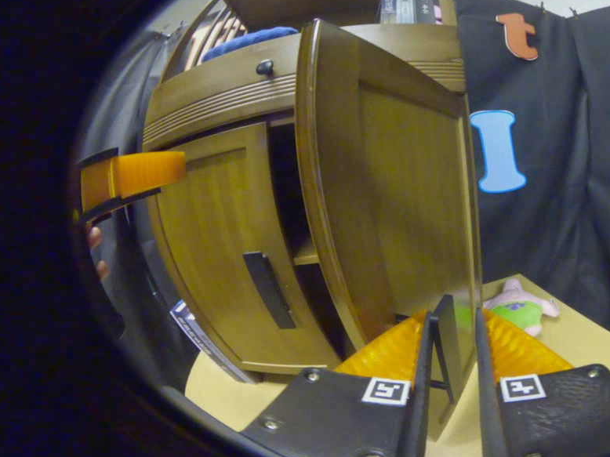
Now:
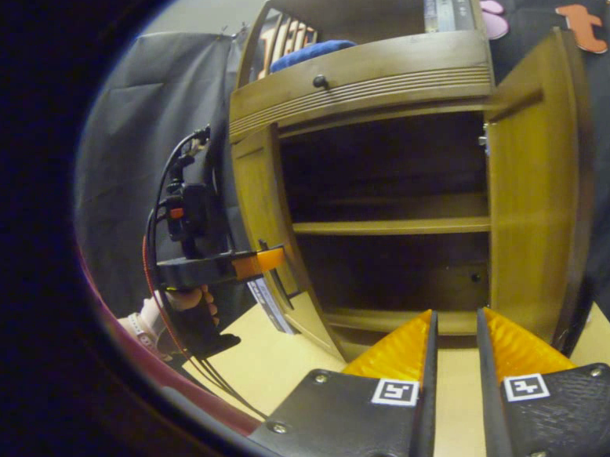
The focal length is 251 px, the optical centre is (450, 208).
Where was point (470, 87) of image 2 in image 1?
[442, 82]
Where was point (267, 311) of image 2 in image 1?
[218, 368]
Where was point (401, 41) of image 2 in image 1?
[364, 28]
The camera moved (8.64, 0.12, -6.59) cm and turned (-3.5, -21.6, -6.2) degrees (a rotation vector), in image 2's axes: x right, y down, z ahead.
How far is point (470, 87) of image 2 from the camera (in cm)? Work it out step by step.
In image 1: (442, 82)
Lens distortion: too large to triangulate
Depth: about 32.2 cm
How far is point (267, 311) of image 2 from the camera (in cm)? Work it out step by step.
In image 1: (218, 368)
Lens distortion: too large to triangulate
Depth: about 50.1 cm
